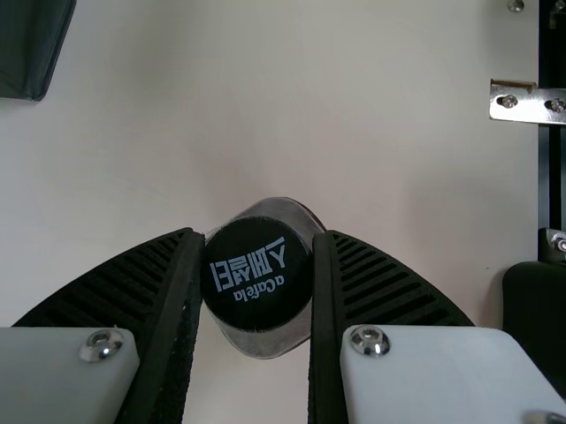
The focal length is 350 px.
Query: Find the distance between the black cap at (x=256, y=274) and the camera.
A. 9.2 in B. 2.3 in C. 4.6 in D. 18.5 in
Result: C. 4.6 in
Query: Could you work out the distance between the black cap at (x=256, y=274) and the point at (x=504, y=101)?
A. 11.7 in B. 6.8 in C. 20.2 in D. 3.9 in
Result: A. 11.7 in
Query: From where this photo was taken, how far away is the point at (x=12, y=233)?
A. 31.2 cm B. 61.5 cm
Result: A. 31.2 cm
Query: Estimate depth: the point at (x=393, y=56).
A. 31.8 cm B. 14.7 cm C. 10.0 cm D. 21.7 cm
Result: A. 31.8 cm
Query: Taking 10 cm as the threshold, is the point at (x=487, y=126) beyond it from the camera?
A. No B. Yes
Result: B. Yes
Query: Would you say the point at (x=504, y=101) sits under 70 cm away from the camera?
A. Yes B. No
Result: A. Yes
